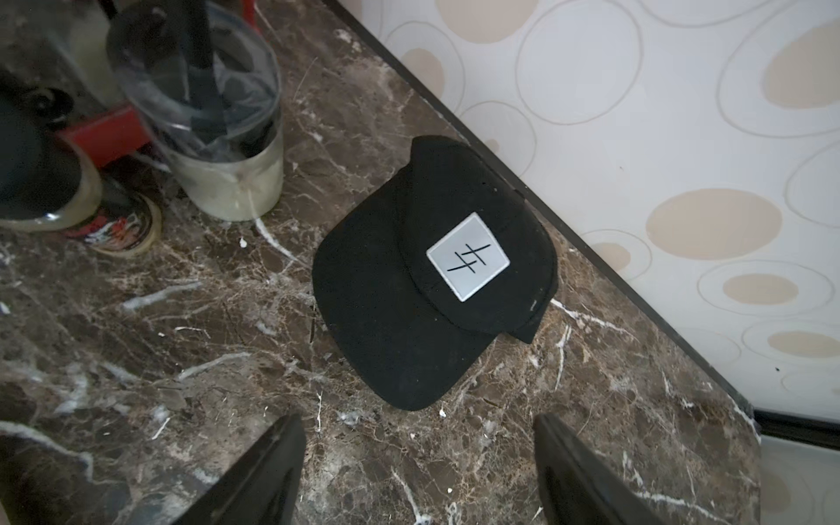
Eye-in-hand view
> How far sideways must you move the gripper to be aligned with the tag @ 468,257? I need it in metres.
right 0.040 m
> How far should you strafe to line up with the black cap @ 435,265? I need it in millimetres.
right 15 mm
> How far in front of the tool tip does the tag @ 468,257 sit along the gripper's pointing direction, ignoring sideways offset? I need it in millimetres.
~141 mm
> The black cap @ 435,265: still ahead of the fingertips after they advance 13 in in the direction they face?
no
